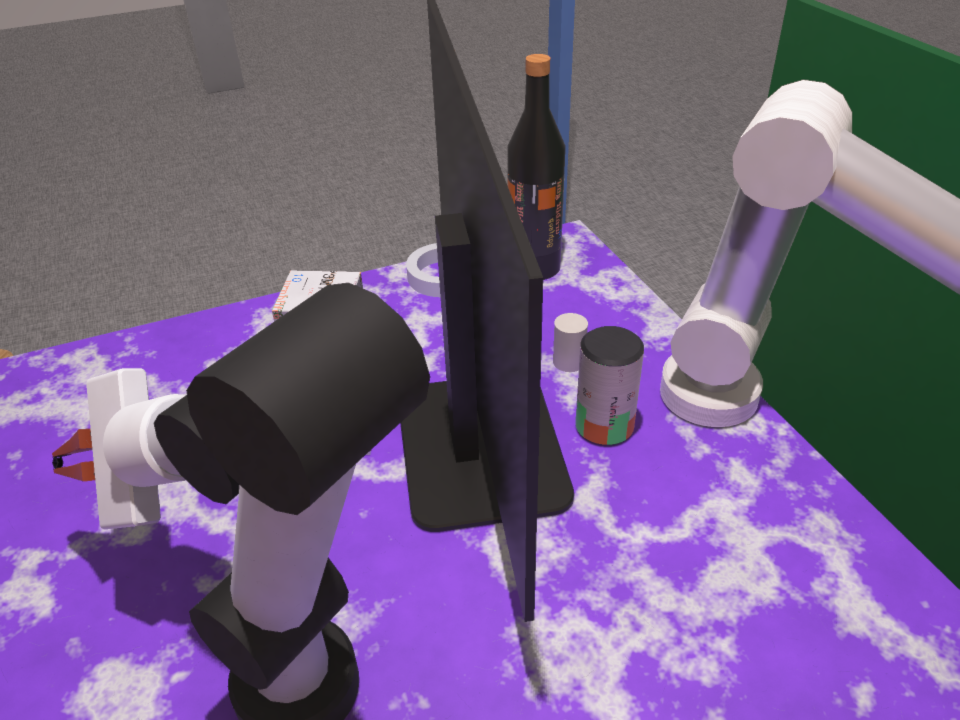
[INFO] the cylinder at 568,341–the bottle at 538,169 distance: 9 inches
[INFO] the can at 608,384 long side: 5 inches
